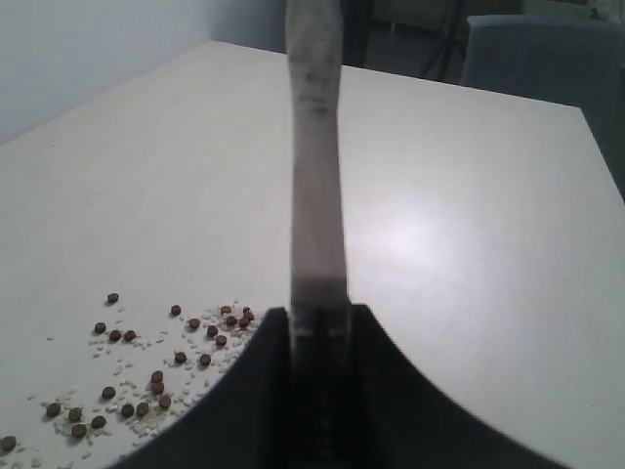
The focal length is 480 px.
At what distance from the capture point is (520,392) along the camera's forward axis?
1.090 ft

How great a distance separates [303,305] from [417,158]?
548 millimetres

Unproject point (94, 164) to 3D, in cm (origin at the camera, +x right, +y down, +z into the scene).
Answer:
(-23.2, -5.2, 51.9)

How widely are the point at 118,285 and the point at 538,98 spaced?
1.009m

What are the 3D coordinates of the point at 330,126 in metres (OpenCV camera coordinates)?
(0.005, -0.020, 0.110)

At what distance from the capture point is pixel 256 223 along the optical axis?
46.2 centimetres

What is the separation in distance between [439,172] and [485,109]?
0.864ft

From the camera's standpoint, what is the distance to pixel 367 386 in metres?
0.080

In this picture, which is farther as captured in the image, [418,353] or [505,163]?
[505,163]

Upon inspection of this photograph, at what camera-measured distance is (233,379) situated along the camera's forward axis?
0.084m

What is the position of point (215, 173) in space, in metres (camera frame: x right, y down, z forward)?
(-0.105, -0.043, 0.530)

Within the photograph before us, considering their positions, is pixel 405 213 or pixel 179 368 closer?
pixel 179 368

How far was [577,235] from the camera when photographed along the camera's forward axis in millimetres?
502

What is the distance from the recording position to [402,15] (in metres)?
3.530

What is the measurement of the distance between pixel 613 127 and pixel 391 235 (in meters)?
0.918

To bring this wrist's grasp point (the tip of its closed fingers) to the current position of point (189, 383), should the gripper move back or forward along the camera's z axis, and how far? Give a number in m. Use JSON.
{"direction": "forward", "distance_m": 0.192}

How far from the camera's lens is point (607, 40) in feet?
3.433

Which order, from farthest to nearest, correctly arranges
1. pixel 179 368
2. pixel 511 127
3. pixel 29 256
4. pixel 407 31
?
1. pixel 407 31
2. pixel 511 127
3. pixel 29 256
4. pixel 179 368

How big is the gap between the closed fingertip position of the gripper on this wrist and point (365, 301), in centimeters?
27.7

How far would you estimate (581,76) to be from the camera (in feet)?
3.497

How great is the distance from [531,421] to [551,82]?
0.944m

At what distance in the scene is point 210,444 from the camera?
0.212ft

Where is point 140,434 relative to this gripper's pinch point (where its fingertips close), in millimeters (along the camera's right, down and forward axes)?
(-100, 96, 161)

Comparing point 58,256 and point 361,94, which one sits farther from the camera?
point 361,94

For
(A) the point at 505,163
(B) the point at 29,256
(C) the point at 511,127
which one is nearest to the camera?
(B) the point at 29,256

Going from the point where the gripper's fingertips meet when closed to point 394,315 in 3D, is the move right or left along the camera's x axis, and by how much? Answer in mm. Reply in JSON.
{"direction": "right", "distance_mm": 64}
